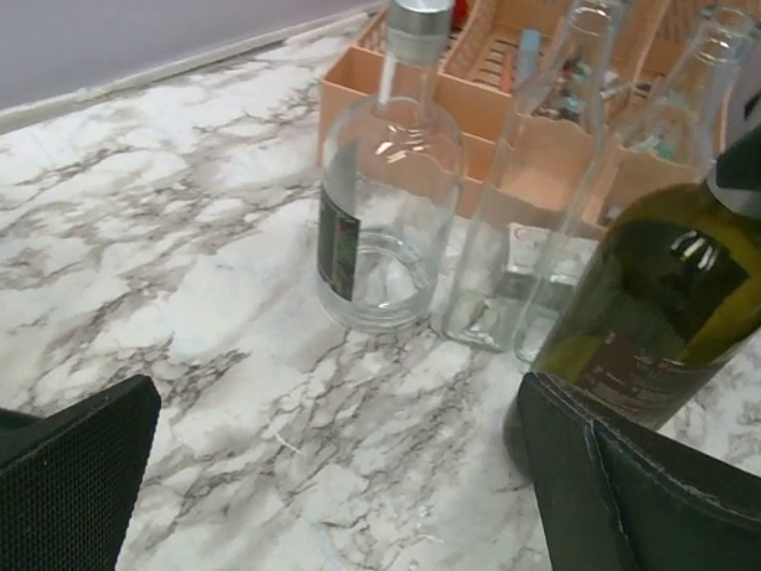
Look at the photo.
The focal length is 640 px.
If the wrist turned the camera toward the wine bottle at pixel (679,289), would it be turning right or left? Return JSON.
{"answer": "right"}
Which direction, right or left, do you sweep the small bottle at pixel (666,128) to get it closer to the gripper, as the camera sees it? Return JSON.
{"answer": "left"}
